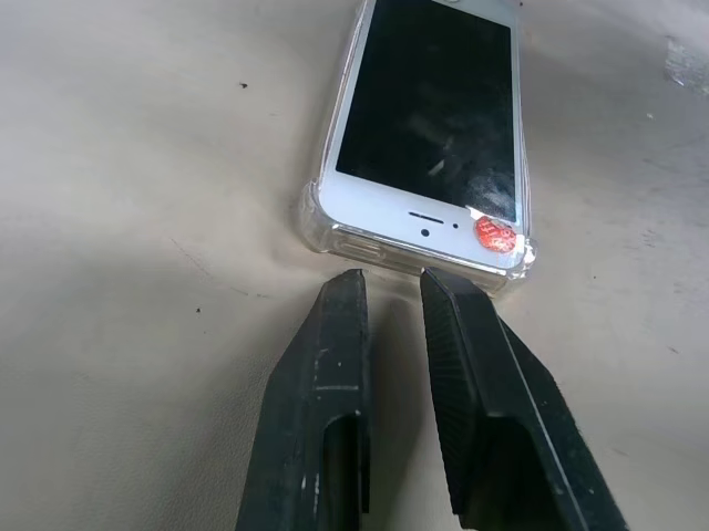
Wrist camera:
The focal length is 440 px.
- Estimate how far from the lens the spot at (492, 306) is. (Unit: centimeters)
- 7.9 cm.
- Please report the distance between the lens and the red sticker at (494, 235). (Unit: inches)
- 4.3 in.
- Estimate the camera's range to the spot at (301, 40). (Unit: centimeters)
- 13.8 cm.
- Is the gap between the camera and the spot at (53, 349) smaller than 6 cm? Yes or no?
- No.
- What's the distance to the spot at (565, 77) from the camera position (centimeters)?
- 16.4 cm.
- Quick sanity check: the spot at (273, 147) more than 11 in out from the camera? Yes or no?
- No.
